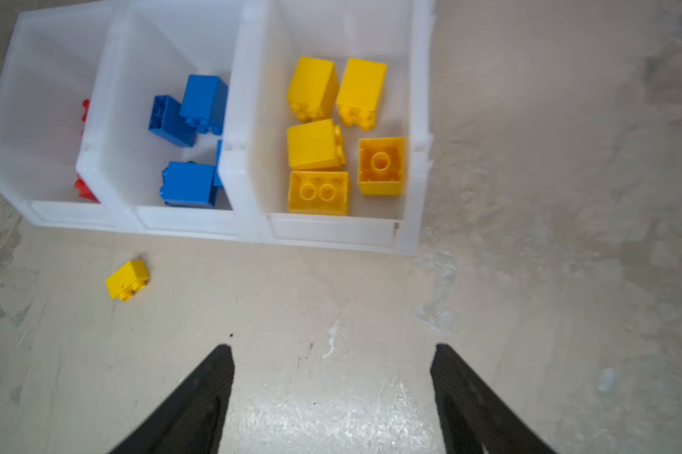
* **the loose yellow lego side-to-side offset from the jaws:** Left 18.7 centimeters.
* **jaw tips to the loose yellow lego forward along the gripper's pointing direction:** 13.8 centimeters.
